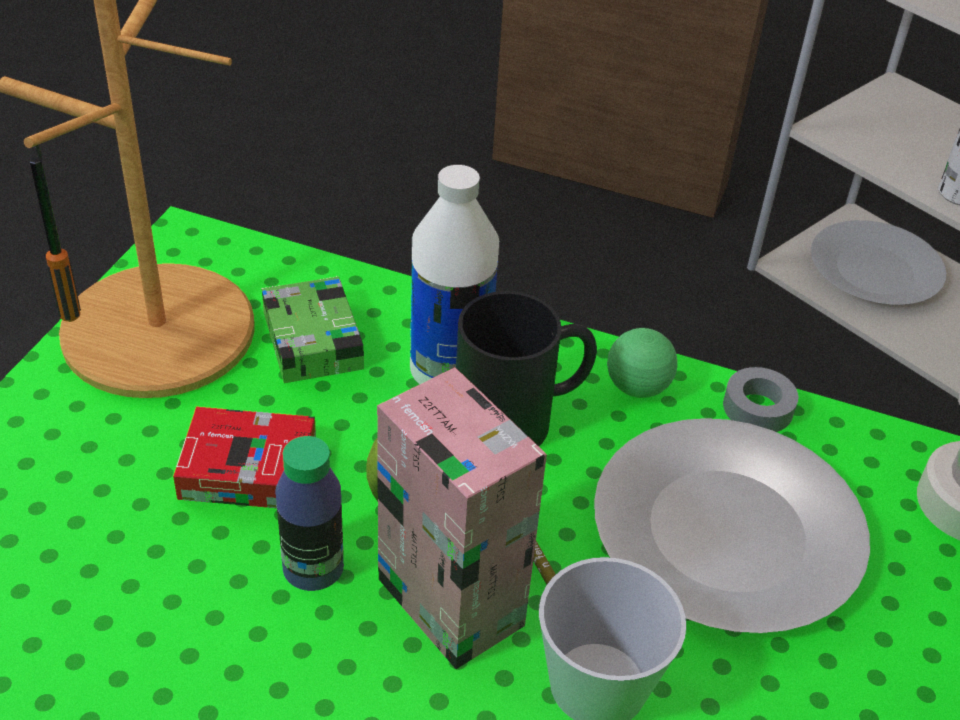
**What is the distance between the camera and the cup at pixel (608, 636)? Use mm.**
It's roughly 863 millimeters from the lens.

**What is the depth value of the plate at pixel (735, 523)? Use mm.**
Roughly 952 millimeters from the viewpoint.

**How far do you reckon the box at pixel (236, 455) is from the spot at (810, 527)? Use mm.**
About 429 millimeters.

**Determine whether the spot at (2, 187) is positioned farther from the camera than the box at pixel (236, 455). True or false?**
True

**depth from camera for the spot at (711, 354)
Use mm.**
Maybe 2027 millimeters.

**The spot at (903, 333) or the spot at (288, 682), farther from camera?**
The spot at (903, 333), it's more distant.

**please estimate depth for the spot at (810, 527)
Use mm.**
The spot at (810, 527) sits about 950 millimeters away.

